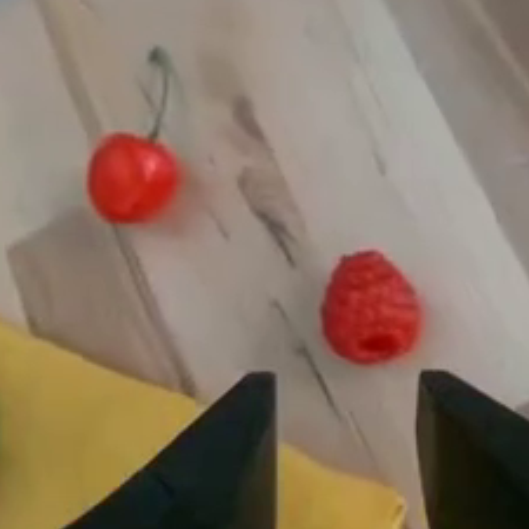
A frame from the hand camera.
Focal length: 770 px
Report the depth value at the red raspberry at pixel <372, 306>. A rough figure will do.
0.17 m.

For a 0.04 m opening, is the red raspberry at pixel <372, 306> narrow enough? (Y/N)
Y.

